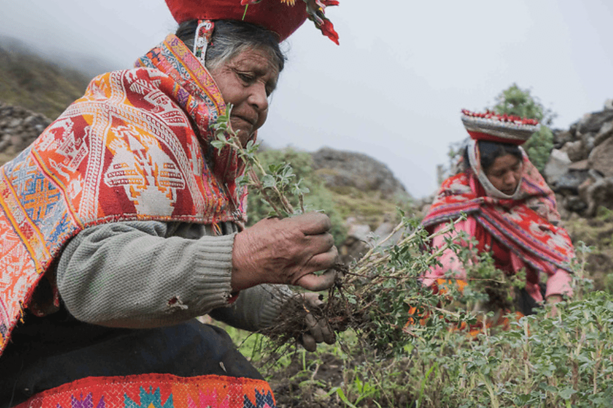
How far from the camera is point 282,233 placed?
1.58m

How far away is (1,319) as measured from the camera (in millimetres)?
1668

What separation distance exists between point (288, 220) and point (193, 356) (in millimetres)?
802

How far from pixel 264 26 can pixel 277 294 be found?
1114 millimetres

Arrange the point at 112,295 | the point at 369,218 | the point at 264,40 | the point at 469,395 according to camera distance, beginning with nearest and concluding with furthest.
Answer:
the point at 112,295
the point at 469,395
the point at 264,40
the point at 369,218

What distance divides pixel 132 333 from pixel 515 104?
7.55m

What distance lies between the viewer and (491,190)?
4562mm

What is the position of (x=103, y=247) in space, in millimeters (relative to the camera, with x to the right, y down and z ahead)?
(-560, 121, 1511)

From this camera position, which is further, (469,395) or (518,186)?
(518,186)

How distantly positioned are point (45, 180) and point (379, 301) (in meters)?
1.24

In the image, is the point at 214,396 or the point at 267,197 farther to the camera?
the point at 214,396

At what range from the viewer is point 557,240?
14.6ft

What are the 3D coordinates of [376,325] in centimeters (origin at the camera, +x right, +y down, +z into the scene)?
(26, 46, 211)

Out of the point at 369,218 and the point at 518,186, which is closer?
the point at 518,186

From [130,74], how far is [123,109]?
191 millimetres

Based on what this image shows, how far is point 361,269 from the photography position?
2.02 metres

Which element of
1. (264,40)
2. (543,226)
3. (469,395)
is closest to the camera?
(469,395)

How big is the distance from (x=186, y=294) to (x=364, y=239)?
2.70ft

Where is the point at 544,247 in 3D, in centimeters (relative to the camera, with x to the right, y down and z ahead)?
(180, 34, 441)

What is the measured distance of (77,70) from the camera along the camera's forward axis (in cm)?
1921

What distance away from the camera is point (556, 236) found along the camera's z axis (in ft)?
14.7

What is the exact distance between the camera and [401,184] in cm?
2051

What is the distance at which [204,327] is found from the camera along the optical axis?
223 centimetres
